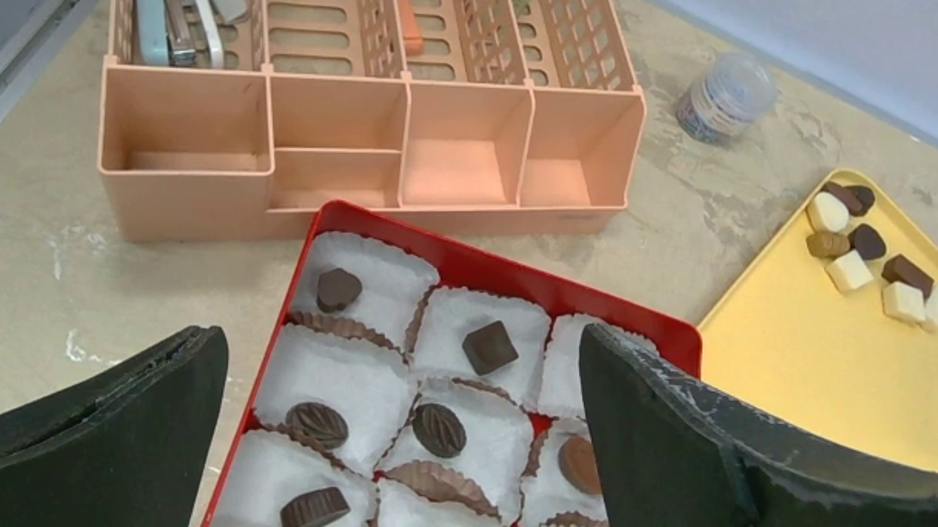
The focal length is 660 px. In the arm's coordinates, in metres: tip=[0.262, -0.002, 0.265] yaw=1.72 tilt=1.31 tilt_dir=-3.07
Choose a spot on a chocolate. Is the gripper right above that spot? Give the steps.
Chocolate: pixel (313, 507)
Spot straight below the gripper: (297, 467)
Gap right in the picture ≈ 0.009 m
Gap up in the picture ≈ -0.020 m
Picture right, in the arm's axes = (cos(yaw), sin(yaw)) = (cos(1.72), sin(1.72)) = (-0.149, 0.989)
Picture up, in the arm's axes = (-sin(yaw), cos(yaw)) = (-0.989, -0.149)
Move = gap right * picture right + gap up * picture up = 0.009 * (-0.149, 0.989) + (-0.020) * (-0.989, -0.149) = (0.018, 0.012) m
Goal = tip + move = (0.262, -0.002) + (0.018, 0.012) = (0.280, 0.010) m
Distance to move = sqrt(0.018^2 + 0.012^2) = 0.022 m
Lined up (within 0.02 m)? 0.022 >= 0.02, so no
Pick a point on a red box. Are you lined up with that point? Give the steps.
Red box: pixel (472, 268)
Spot straight below the gripper: (297, 467)
Gap right in the picture ≈ 0.092 m
Gap up in the picture ≈ 0.116 m
Picture right, in the arm's axes = (cos(yaw), sin(yaw)) = (cos(1.72), sin(1.72)) = (-0.149, 0.989)
Picture up, in the arm's axes = (-sin(yaw), cos(yaw)) = (-0.989, -0.149)
Move = gap right * picture right + gap up * picture up = 0.092 * (-0.149, 0.989) + 0.116 * (-0.989, -0.149) = (-0.128, 0.074) m
Goal = tip + move = (0.262, -0.002) + (-0.128, 0.074) = (0.134, 0.072) m
Distance to move = sqrt((-0.128)^2 + 0.074^2) = 0.148 m
Lined up (within 0.02 m)? 0.148 >= 0.02, so no
